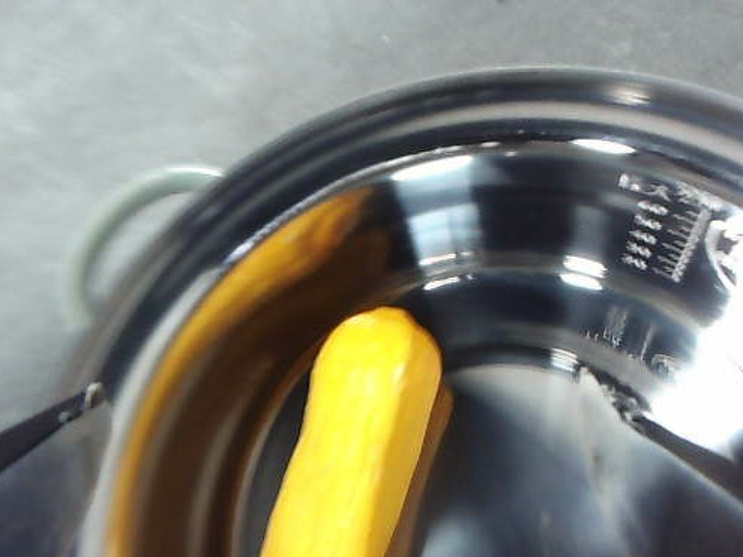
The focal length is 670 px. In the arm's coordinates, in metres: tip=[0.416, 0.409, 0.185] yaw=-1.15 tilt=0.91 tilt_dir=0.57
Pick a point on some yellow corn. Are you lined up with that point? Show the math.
Yellow corn: at (360, 458)
Going straight down, the gripper lands at: (397, 503)
Gap right in the image ~ -0.010 m
Gap up in the image ~ 0.011 m
Image right, in the arm's axes = (cos(yaw), sin(yaw)) = (cos(-1.15), sin(-1.15)) = (0.408, -0.913)
Image up, in the arm's axes = (-sin(yaw), cos(yaw)) = (0.913, 0.408)
Move = gap right * image right + gap up * image up = -0.010 * (0.408, -0.913) + 0.011 * (0.913, 0.408) = (0.006, 0.014) m
New position = tip + move = (0.416, 0.409) + (0.006, 0.014) = (0.422, 0.423) m
Length of the move = sqrt(0.006**2 + 0.014**2) = 0.015 m
Lined up (within 0.02 m)? 0.015 < 0.02, so yes
